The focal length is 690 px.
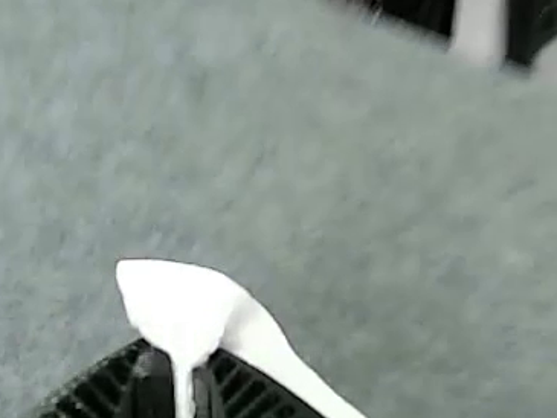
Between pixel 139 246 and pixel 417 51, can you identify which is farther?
pixel 417 51

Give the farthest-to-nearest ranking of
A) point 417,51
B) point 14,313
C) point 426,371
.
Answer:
point 417,51 > point 426,371 > point 14,313

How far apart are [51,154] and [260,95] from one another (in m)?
0.107

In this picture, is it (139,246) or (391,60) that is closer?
(139,246)

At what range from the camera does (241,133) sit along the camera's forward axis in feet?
1.110

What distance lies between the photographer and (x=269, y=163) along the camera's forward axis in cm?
33.8

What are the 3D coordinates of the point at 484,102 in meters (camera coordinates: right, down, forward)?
(0.109, -0.056, 0.389)

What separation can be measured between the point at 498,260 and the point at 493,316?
30 millimetres

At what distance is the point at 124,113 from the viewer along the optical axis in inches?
12.69

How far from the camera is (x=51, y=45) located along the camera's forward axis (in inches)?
12.64

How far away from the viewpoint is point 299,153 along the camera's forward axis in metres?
0.345

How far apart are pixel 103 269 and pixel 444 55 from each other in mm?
218

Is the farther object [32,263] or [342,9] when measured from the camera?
[342,9]

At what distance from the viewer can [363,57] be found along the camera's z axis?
0.374m

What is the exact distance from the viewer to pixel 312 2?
374 millimetres

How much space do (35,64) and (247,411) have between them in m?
0.257

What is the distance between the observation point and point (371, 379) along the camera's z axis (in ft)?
1.055

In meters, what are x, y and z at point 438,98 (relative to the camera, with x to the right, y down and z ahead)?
(0.084, -0.058, 0.381)

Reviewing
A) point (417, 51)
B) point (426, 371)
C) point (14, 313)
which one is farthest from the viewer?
point (417, 51)

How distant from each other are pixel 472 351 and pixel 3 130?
242 millimetres

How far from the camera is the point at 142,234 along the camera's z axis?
30.8cm

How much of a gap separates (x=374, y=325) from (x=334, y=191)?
67 millimetres

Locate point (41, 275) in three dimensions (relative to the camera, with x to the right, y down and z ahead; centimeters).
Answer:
(-10.2, 2.8, 29.0)
